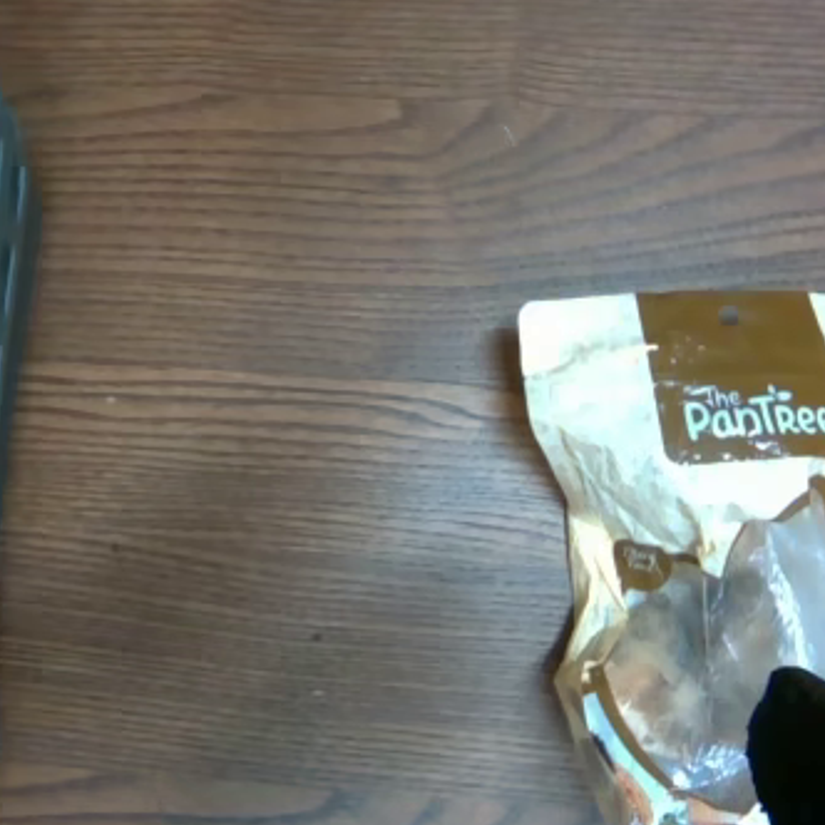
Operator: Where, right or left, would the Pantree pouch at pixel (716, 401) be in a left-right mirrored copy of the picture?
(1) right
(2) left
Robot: 2
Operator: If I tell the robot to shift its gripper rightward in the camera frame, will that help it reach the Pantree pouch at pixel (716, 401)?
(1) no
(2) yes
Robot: 2
